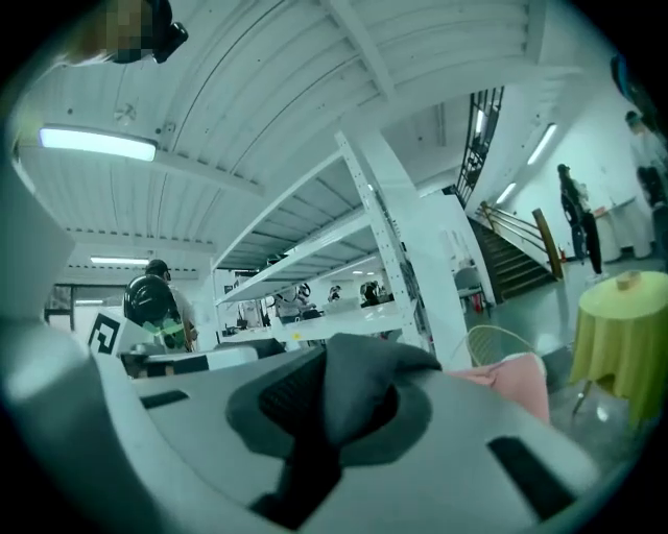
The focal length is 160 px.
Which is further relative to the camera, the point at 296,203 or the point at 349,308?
the point at 349,308

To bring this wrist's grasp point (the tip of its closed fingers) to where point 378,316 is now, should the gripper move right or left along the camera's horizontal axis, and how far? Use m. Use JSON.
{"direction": "right", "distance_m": 0.196}

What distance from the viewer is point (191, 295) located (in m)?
3.366

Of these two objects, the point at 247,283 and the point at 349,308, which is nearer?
the point at 247,283

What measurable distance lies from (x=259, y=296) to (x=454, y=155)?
729.3 cm

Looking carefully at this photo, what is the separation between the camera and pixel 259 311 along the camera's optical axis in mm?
5015

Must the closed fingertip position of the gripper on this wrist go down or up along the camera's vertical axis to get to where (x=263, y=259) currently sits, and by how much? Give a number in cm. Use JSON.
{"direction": "up", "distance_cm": 16.7}

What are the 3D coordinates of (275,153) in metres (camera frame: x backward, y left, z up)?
(-1.524, 0.700, 1.334)

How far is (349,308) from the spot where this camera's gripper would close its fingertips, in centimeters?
157.3

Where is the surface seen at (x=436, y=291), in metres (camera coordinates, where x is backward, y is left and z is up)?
(-0.854, -0.614, -0.139)

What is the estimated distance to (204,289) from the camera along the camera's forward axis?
3.628 meters

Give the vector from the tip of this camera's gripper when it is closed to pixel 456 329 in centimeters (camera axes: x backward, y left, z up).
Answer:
(-66.5, -73.1, -30.9)

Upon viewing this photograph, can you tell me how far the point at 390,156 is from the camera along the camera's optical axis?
3.360ft

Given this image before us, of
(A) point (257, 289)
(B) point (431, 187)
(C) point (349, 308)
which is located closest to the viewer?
(A) point (257, 289)

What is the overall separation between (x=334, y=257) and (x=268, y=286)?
719mm

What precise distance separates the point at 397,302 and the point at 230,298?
157.2 centimetres

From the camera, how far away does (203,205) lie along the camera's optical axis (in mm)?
1834

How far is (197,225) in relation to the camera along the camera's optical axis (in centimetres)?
215.0

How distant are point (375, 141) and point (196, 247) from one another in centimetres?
347.2

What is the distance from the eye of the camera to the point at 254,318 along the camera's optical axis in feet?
15.672

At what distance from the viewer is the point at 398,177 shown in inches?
39.24

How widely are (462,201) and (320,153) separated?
19.856 ft

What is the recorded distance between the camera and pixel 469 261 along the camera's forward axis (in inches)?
89.04

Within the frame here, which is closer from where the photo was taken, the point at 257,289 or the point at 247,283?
the point at 247,283

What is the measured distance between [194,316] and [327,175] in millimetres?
4744

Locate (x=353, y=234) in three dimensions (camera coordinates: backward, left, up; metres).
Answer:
(-0.685, -0.079, 0.153)

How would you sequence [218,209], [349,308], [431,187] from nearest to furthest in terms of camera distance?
[349,308] < [218,209] < [431,187]
